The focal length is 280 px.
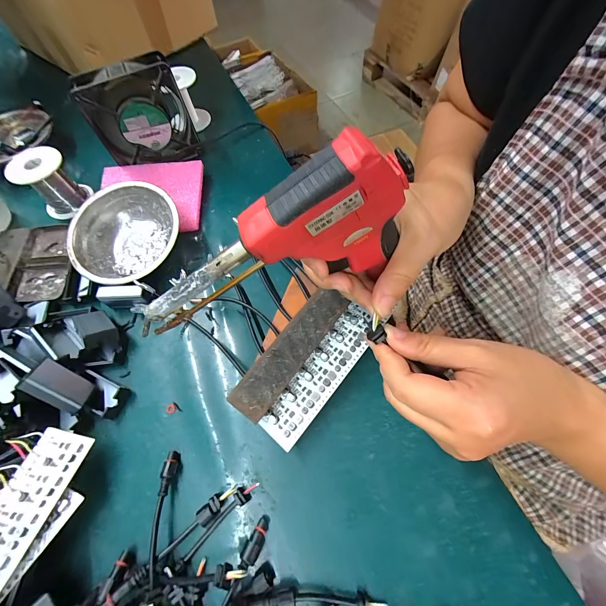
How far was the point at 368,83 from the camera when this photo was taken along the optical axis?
180.4 centimetres

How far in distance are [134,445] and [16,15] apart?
0.810 meters

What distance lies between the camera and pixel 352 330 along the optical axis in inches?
11.05

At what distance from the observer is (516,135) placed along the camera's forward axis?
20.4 cm

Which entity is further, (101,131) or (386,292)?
(101,131)

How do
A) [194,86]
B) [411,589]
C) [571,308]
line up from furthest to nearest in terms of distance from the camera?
[194,86], [411,589], [571,308]

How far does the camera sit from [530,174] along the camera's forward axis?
199 millimetres

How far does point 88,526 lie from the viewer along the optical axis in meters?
0.240

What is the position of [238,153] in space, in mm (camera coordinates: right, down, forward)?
(-101, -233, 437)

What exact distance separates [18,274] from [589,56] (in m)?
0.542

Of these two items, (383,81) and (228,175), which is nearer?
(228,175)

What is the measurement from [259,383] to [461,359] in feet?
0.496

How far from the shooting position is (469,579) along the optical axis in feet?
0.710

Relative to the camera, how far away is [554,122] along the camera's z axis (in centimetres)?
18.3

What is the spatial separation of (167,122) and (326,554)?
513 millimetres

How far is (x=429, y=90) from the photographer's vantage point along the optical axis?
1460 mm

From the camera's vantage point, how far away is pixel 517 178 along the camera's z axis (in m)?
0.206

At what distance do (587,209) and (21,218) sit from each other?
0.660 metres

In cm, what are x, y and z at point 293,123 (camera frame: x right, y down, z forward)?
(-3.7, -65.3, 102.4)

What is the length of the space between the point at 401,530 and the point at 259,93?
4.193 ft

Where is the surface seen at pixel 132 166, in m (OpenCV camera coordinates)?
(-0.242, -0.194, 0.396)

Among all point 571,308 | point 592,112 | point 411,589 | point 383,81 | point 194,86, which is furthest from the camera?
point 383,81

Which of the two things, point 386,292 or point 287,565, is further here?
point 287,565
